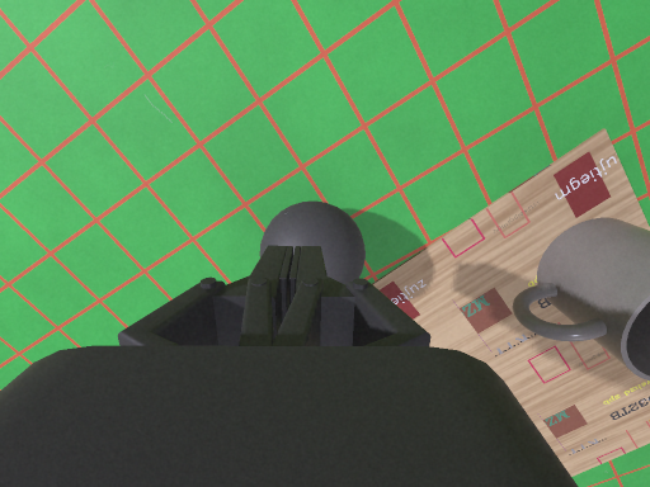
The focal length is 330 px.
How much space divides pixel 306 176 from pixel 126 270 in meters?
0.16

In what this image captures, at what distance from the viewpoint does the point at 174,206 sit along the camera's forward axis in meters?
0.23

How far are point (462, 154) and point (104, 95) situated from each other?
0.23m

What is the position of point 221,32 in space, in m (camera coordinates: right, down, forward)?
(-0.061, -0.125, 0.194)

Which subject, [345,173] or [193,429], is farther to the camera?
[345,173]

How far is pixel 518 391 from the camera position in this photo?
295 mm

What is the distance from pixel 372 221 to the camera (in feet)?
0.78

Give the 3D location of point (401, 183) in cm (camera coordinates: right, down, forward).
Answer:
(5.3, -4.2, 22.7)

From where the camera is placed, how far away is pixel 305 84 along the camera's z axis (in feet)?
0.67

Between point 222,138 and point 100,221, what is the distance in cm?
11.0

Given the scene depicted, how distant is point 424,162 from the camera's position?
0.729 feet

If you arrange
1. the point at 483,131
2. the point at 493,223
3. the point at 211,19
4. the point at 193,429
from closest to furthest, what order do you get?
the point at 193,429 < the point at 211,19 < the point at 483,131 < the point at 493,223

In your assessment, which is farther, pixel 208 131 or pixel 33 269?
pixel 33 269

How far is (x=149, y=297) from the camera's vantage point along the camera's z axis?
261 mm

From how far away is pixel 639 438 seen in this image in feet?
1.04

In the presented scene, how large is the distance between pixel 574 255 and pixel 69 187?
34.7 centimetres

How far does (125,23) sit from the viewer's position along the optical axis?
7.57 inches
